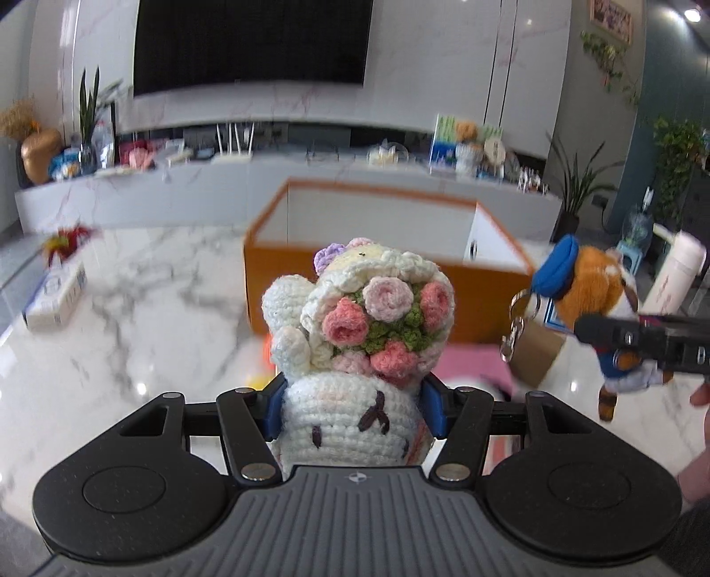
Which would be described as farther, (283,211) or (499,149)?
(499,149)

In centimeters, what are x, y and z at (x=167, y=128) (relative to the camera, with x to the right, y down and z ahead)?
(-99.6, -89.4, 138.5)

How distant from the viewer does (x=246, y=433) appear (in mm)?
75

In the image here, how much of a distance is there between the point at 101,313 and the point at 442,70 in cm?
170.7

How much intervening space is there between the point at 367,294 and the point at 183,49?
1.715 meters

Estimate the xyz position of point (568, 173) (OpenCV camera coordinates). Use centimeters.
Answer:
(124.5, -72.7, 156.4)

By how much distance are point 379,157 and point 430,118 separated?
363 millimetres

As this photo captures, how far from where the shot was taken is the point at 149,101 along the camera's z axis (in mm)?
1270

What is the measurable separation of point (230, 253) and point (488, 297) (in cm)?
37.6

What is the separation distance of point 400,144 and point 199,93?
108.7 centimetres

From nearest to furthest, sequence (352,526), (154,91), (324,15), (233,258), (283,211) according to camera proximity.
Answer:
(352,526) → (283,211) → (233,258) → (324,15) → (154,91)

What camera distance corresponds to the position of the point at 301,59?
1.196 metres

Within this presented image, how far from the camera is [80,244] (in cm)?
48.1

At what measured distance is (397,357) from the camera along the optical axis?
0.102 metres

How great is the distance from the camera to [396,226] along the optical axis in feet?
1.570

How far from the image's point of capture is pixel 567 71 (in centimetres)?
130.0

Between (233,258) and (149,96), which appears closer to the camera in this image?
(233,258)

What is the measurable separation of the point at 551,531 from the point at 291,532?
44 mm

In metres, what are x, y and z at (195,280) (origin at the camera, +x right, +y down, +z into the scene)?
(-0.219, -0.024, 0.417)

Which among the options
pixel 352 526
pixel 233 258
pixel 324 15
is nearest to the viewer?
pixel 352 526

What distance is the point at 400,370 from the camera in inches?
4.04

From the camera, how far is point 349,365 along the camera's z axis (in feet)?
0.341

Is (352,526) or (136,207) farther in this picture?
(136,207)
